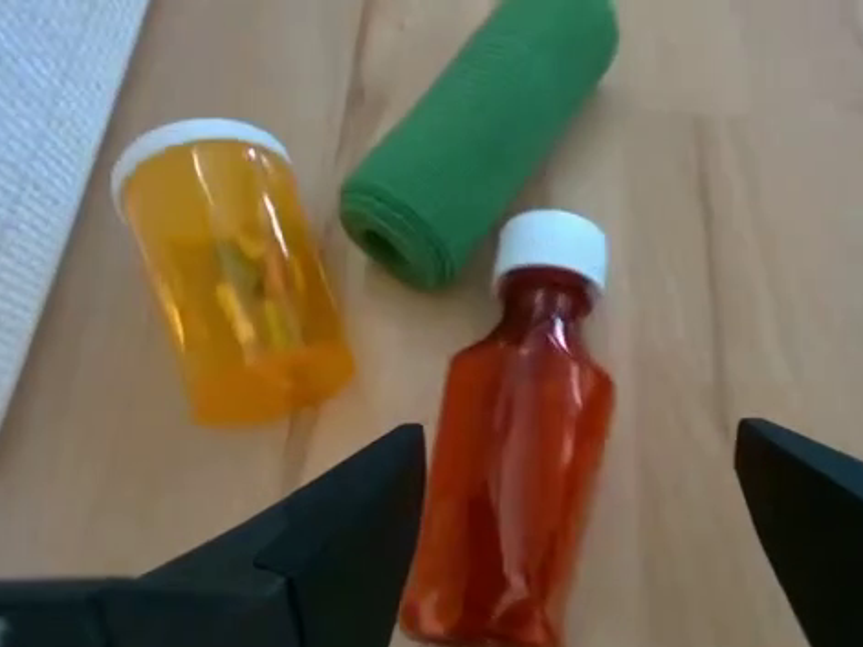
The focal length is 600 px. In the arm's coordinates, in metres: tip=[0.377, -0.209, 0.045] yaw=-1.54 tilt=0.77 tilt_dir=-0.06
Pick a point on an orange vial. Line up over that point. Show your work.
Orange vial: pixel (526, 391)
Spot straight below the gripper: (563, 457)
Gap right in the image ≈ -0.008 m
Gap up in the image ≈ 0.014 m
Image right, in the arm's axes = (cos(yaw), sin(yaw)) = (cos(-1.54), sin(-1.54)) = (0.031, -1.000)
Image up, in the arm's axes = (-sin(yaw), cos(yaw)) = (1.000, 0.031)
Move = gap right × image right + gap up × image up = -0.008 × (0.031, -1.000) + 0.014 × (1.000, 0.031) = (0.014, 0.008) m
New position = tip + move = (0.377, -0.209) + (0.014, 0.008) = (0.391, -0.201) m
Distance to move = √(0.014² + 0.008²) = 0.016 m
Lined up already (within 0.02 m)? 0.016 < 0.02, so yes
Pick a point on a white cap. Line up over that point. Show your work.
White cap: pixel (556, 239)
Spot straight below the gripper: (563, 457)
Gap right in the image ≈ 0.000 m
Gap up in the image ≈ 0.056 m
Image right, in the arm's axes = (cos(yaw), sin(yaw)) = (cos(-1.54), sin(-1.54)) = (0.031, -1.000)
Image up, in the arm's axes = (-sin(yaw), cos(yaw)) = (1.000, 0.031)
Move = gap right × image right + gap up × image up = 0.000 × (0.031, -1.000) + 0.056 × (1.000, 0.031) = (0.056, 0.002) m
New position = tip + move = (0.377, -0.209) + (0.056, 0.002) = (0.433, -0.207) m
Distance to move = √(0.056² + 0.002²) = 0.056 m
Lined up already (within 0.02 m)? 0.056 ≥ 0.02, so no
